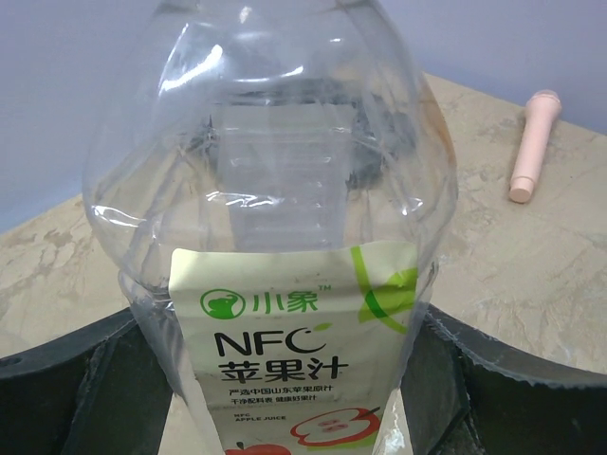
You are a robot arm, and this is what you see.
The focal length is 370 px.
depth of the surface at x=489, y=366 - 2.8 in.
depth to the surface at x=447, y=378 - 3.5 in.
the surface at x=7, y=267 depth - 19.3 in.
